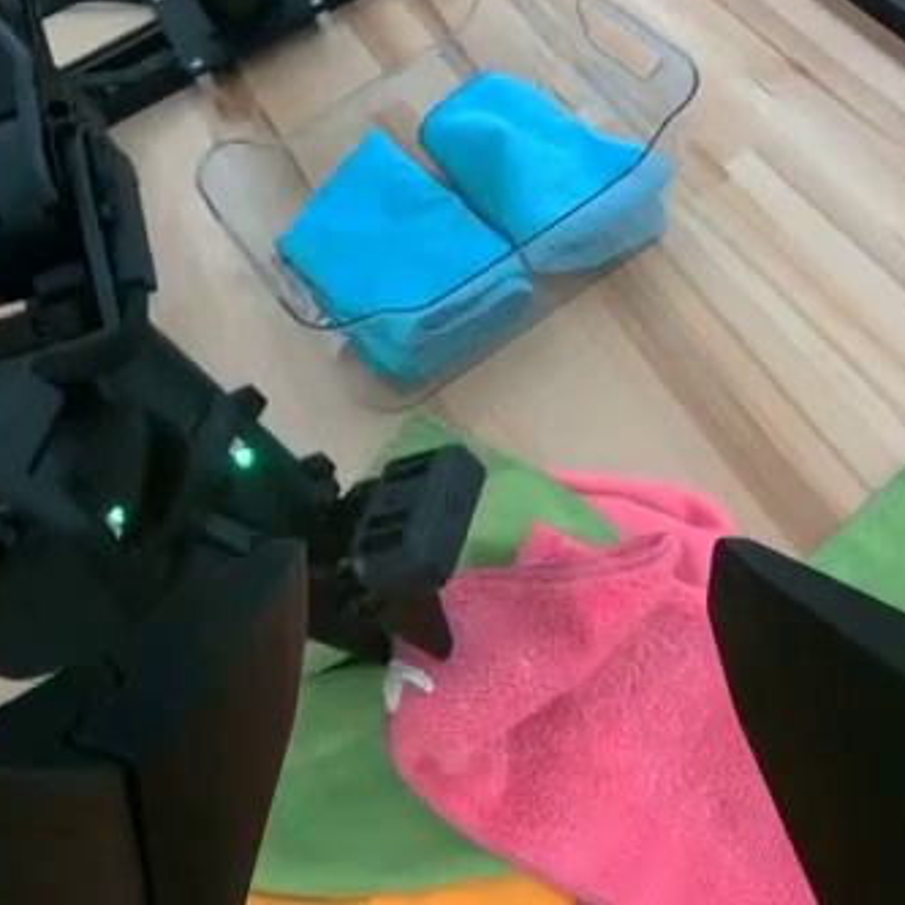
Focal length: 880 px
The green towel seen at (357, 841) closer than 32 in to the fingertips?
yep
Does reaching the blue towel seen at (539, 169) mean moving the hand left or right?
right
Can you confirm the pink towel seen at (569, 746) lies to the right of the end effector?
yep
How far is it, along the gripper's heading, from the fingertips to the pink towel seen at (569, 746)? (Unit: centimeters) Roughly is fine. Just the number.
22
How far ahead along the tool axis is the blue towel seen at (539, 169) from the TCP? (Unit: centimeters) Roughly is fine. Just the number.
44
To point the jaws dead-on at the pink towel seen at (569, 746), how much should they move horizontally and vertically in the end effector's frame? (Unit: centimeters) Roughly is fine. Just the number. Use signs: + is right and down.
[5, 22]
